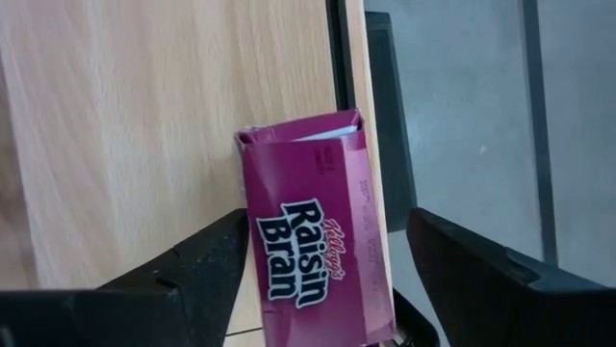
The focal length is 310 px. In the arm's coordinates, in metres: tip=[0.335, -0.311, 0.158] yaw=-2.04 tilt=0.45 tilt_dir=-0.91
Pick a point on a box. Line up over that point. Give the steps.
Box: at (313, 240)
Spot straight below the gripper: (335, 225)
Gap right in the image ≈ -0.011 m
Gap up in the image ≈ -0.002 m
Image right, in the arm's axes = (cos(yaw), sin(yaw)) = (cos(-2.04), sin(-2.04)) = (-0.452, -0.892)
Image up, in the arm's axes = (-sin(yaw), cos(yaw)) = (0.892, -0.452)
Move = gap right · image right + gap up · image up = -0.011 · (-0.452, -0.892) + (-0.002) · (0.892, -0.452) = (0.003, 0.011) m
Goal = tip + move = (0.335, -0.311) + (0.003, 0.011) = (0.338, -0.300) m
Length of the move = √(0.003² + 0.011²) = 0.011 m
Lined up before the move (within 0.02 m)? 0.011 < 0.02, so yes
